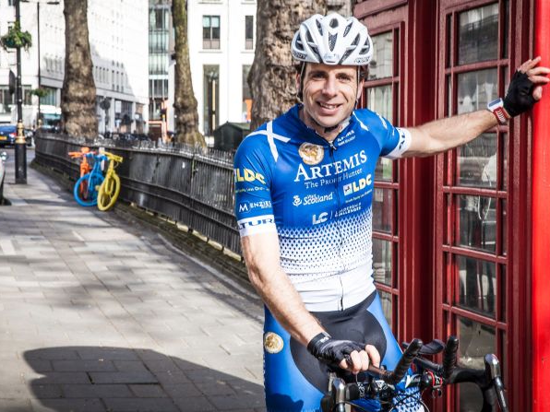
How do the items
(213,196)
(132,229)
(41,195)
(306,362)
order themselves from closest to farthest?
(306,362) → (213,196) → (132,229) → (41,195)

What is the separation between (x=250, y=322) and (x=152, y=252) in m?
5.32

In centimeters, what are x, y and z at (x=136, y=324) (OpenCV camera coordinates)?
(-117, 100, 961)

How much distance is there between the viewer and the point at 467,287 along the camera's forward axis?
5.04 meters

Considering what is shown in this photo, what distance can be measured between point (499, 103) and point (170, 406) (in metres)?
3.35

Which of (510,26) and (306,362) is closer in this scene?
(306,362)

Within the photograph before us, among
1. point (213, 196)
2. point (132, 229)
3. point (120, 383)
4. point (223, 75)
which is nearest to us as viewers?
point (120, 383)

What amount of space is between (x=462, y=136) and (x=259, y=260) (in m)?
1.05

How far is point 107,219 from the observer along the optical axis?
20060mm

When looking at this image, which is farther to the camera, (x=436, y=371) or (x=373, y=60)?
(x=373, y=60)

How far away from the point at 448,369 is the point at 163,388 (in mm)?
4482

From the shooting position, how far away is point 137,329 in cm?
940

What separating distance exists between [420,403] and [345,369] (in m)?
0.49

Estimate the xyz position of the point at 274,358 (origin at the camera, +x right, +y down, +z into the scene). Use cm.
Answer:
(0, 48, 364)

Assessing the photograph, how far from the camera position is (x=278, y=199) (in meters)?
3.63

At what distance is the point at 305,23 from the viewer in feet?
11.8

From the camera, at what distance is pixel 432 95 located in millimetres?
5329

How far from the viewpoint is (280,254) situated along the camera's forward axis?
12.2 ft

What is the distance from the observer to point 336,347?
2.93 m

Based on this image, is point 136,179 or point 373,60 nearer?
point 373,60

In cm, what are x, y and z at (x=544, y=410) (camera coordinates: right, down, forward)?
(104, 79, 442)

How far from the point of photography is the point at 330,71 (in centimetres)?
355

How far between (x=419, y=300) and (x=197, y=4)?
7249cm
